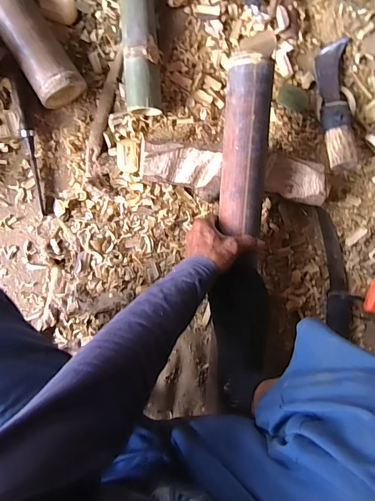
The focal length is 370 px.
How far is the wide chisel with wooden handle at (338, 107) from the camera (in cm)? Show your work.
Edges: (332, 42), (342, 172)
True size ≈ 23.1 cm
Size in the image = √((342 − 332)² + (172 − 42)²) = 130 px
Depth = focal length × true size / size in the image = 370 × 23.1 / 130 = 65.7 cm
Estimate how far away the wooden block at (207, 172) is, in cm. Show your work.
Edges: (139, 169), (327, 185)
True size ≈ 33.4 cm
Size in the image = √((327 − 139)² + (185 − 169)²) = 189 px
Depth = focal length × true size / size in the image = 370 × 33.4 / 189 = 65.4 cm
